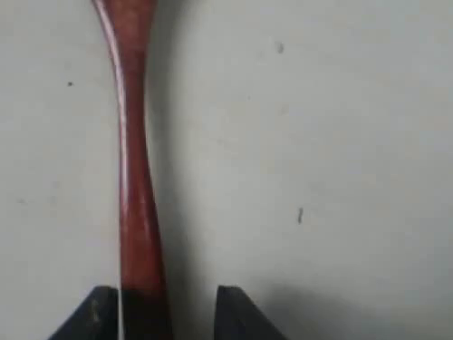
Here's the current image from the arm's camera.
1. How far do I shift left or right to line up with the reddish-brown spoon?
Close to 1.2 cm to the left.
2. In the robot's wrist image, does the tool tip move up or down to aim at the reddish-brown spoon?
Up from the camera's view.
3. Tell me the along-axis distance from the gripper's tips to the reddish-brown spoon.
It's 3.3 cm.
